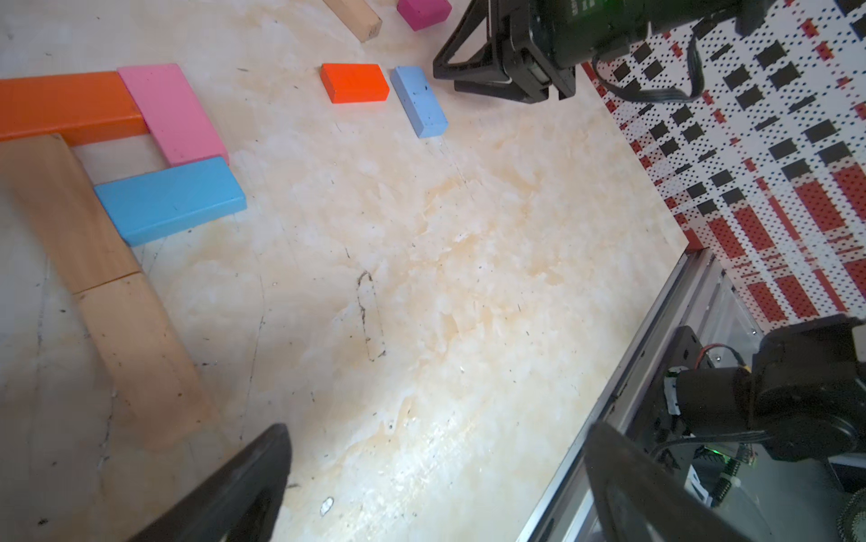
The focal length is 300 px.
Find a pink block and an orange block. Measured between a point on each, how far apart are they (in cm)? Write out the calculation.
Pink block: at (172, 111), depth ≈ 17.4 cm
Orange block: at (353, 81), depth ≈ 24.5 cm
Offset across the image ≈ 10.1 cm
Depth offset = 24.5 - 17.4 = 7.1 cm
Straight-line distance = √(offset across the image² + depth offset²) = √(10.1² + 7.1²) = 12.3 cm
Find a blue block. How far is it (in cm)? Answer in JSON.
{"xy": [158, 204], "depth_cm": 15.8}
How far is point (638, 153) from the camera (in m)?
0.523
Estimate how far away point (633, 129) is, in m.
0.516
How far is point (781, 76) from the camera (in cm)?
38.5
